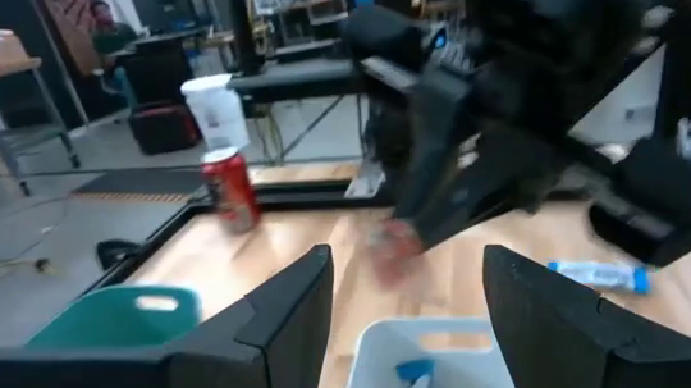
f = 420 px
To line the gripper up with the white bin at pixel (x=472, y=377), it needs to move 7 centimeters right.
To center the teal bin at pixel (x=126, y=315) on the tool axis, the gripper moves 26 centimeters left and 21 centimeters down.
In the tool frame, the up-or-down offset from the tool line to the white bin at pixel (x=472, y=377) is 19 centimeters down.
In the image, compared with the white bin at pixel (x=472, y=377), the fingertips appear higher.
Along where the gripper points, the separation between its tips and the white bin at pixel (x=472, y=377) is 16 centimeters.
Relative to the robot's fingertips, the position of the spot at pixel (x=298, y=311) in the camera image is lower.
